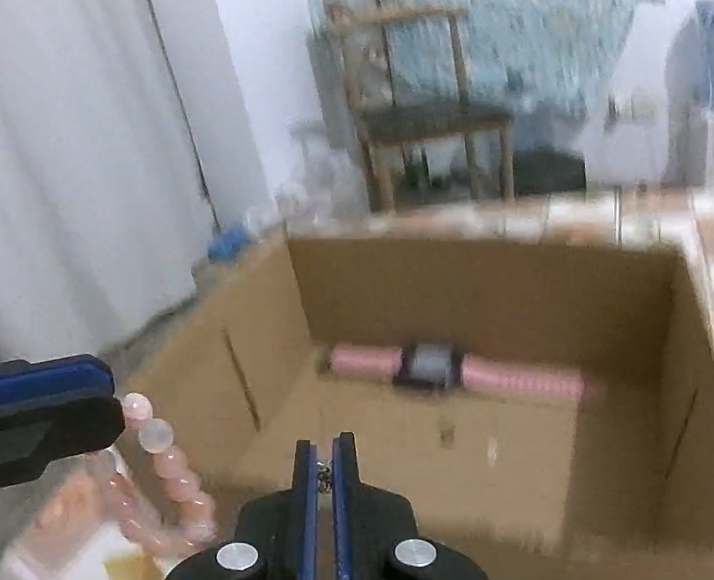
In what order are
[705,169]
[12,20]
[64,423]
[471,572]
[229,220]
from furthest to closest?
[229,220] > [705,169] > [12,20] > [64,423] > [471,572]

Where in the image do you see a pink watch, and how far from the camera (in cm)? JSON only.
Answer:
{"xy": [431, 367], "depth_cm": 39.0}

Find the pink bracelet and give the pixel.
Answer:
(167, 472)

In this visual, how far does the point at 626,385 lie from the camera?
0.352 meters

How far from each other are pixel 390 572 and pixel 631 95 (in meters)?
1.972

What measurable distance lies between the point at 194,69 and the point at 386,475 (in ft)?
5.325

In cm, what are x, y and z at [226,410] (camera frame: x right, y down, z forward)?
(-8.8, 8.1, 33.5)

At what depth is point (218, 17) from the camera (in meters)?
1.439

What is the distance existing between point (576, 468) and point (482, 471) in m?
0.064

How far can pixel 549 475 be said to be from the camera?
0.303 meters

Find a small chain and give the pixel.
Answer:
(323,473)

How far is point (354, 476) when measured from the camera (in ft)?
0.333

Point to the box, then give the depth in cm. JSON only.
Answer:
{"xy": [644, 447], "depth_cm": 30.1}

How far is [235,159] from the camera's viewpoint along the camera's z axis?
1734mm

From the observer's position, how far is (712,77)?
1.265m

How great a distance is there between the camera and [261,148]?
5.592 ft

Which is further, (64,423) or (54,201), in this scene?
(54,201)

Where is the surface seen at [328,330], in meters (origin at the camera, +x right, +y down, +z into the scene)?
(-0.025, 0.035, 0.449)

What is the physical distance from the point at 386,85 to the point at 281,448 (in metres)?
1.702

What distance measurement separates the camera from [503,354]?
39.2cm

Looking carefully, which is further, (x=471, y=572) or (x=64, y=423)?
(x=64, y=423)
